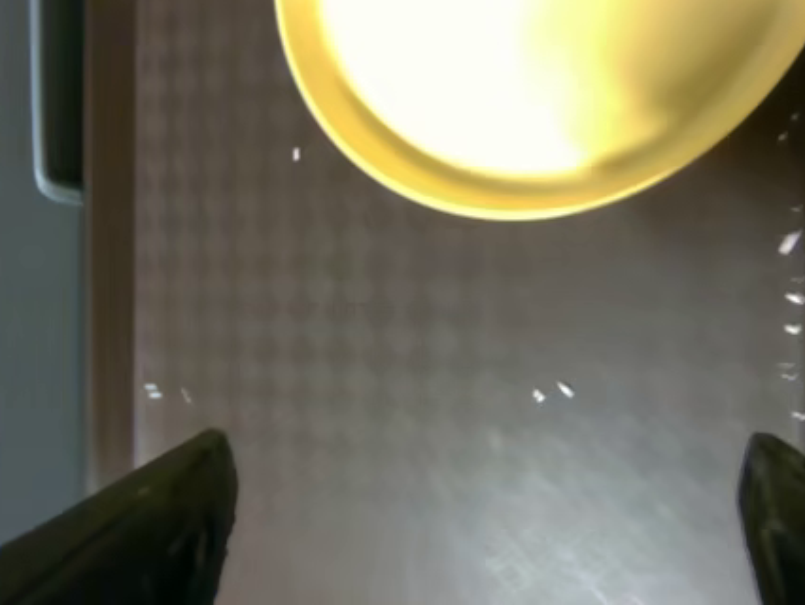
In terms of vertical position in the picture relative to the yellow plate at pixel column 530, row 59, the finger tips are further down.
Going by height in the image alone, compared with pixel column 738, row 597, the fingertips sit higher.
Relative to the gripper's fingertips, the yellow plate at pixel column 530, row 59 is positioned 0.016 m right, 0.048 m up and 0.143 m forward.
